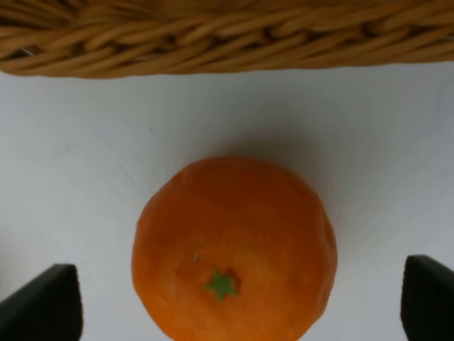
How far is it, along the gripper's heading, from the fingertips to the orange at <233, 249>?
1.8 centimeters
